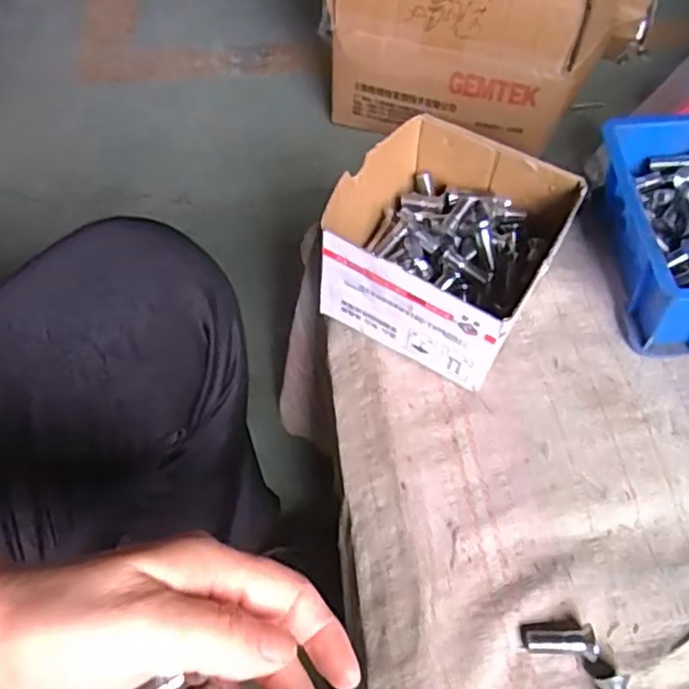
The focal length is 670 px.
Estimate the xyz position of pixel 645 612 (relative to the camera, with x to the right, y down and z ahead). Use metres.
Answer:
(0.170, 0.152, 0.374)

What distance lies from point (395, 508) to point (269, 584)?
0.17m

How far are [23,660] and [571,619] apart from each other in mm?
287

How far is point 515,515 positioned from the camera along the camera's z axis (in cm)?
40.5

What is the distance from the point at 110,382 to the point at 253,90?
97.7 centimetres

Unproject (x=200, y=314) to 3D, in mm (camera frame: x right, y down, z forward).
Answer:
(-81, -17, 381)

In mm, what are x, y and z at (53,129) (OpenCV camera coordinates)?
(-461, -340, 1075)

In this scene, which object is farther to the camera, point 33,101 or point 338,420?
point 33,101

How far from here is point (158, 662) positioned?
0.694 ft

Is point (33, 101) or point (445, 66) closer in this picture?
point (445, 66)

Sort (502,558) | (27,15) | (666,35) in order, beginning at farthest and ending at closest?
1. (27,15)
2. (666,35)
3. (502,558)

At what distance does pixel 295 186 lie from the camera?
40.87 inches

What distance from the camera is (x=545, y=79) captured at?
3.091 ft

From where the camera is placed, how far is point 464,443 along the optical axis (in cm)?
43.2

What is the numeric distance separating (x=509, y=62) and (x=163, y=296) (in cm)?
75.7

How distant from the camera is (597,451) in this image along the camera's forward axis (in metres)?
0.43

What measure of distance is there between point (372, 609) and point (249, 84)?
106.1 cm

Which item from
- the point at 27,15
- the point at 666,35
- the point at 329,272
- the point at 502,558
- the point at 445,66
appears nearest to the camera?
the point at 502,558

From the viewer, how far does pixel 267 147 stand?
3.570 feet

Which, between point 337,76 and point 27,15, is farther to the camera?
point 27,15

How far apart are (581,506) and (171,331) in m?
0.27

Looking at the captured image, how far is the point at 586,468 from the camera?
42.4cm

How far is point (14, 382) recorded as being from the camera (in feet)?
1.14
